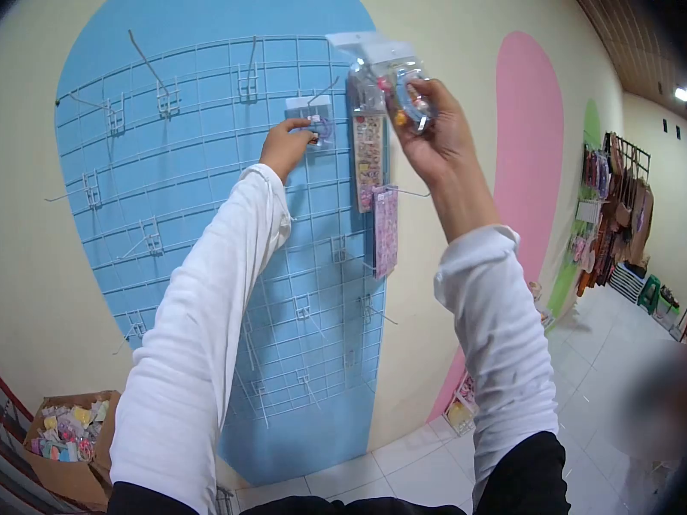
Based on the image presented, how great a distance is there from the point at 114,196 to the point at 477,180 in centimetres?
53.1

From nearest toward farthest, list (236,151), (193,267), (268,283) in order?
(193,267) → (236,151) → (268,283)

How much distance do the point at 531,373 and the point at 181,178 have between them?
0.542 metres

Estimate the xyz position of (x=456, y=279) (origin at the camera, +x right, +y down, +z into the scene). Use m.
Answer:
(0.105, 0.020, 0.229)

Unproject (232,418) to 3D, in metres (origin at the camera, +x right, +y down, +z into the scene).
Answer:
(-0.322, 0.482, 0.630)

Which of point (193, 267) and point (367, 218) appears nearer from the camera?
point (193, 267)

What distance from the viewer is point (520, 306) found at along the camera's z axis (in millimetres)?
197

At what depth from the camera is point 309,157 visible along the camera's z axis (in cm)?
45.7

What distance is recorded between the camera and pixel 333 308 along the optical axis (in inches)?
24.53

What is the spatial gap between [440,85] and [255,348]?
2.010 feet

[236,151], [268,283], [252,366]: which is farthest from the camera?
[252,366]

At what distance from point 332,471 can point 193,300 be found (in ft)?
4.639

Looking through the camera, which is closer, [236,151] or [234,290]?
[234,290]

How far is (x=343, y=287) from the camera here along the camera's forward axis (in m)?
0.614

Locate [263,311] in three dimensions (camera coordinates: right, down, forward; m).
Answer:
(-0.172, 0.117, 0.546)

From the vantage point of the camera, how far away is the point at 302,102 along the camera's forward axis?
0.394m

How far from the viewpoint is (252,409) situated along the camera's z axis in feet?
2.118

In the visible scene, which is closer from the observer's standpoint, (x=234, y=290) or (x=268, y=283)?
(x=234, y=290)

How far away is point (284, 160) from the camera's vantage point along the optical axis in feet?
1.006

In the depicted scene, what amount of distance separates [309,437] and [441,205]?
3.175 feet

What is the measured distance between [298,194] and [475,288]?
365mm

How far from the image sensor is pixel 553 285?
1.331 meters

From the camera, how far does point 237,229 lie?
0.793 feet
